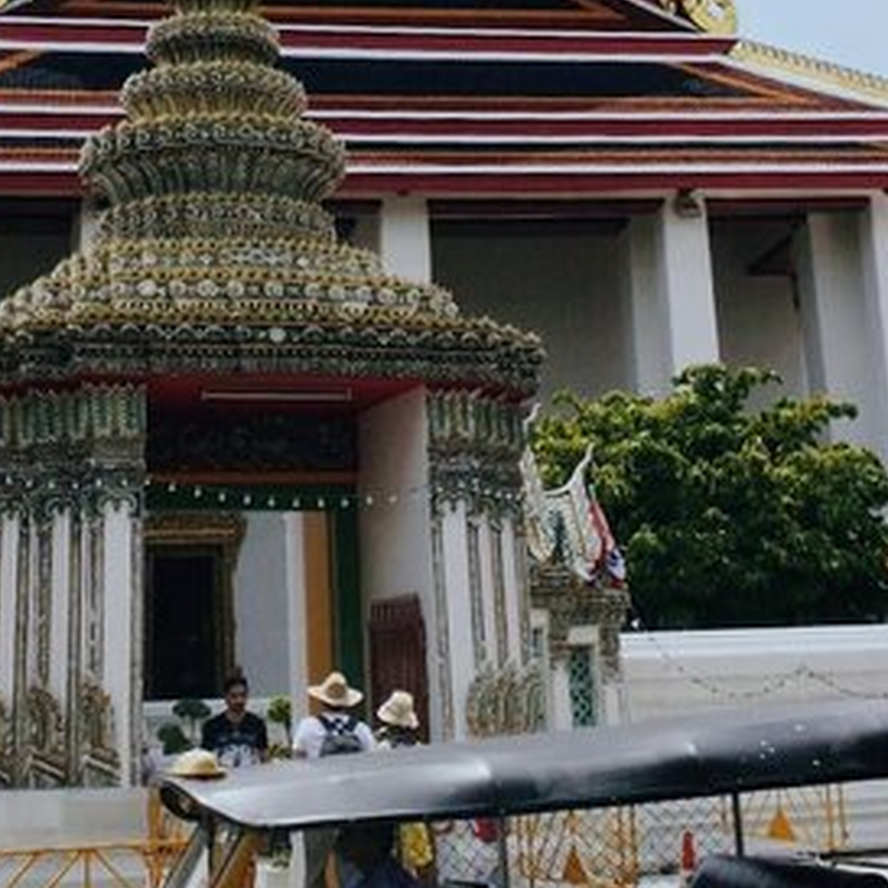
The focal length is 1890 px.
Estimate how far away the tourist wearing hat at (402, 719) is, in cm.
897.3
